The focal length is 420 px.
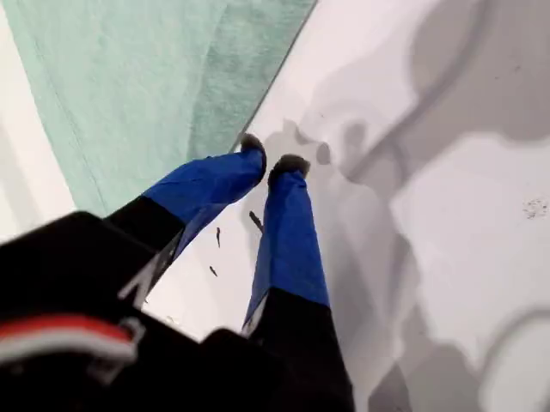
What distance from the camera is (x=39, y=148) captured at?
28.6cm

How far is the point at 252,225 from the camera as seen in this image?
0.208 metres

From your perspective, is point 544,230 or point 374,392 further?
point 374,392

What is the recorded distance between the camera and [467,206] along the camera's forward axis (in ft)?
0.522

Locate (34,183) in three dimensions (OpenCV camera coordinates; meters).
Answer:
(-0.167, -0.016, 0.300)

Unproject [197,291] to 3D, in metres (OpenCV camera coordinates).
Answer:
(-0.043, 0.049, 0.242)

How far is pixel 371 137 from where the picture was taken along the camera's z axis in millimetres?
170

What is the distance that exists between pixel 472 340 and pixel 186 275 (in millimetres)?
149

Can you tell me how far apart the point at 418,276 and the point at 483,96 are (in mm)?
75

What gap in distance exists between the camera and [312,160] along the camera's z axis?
186 millimetres

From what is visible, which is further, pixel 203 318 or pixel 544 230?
pixel 203 318

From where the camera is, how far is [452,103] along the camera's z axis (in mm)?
152

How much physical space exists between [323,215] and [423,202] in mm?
44

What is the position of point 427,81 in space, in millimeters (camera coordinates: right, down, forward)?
(56, -45, 154)

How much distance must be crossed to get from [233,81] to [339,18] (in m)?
0.052

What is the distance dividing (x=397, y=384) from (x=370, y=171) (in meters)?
0.100

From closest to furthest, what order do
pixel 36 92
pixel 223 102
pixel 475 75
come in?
pixel 475 75 < pixel 223 102 < pixel 36 92

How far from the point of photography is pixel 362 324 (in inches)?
7.71

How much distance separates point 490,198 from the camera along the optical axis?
0.507ft

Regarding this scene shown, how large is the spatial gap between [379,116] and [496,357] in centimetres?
10.7

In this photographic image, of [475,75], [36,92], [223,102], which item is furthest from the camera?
[36,92]

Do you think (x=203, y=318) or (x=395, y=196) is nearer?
(x=395, y=196)

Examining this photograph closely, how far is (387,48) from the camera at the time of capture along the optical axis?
0.516ft
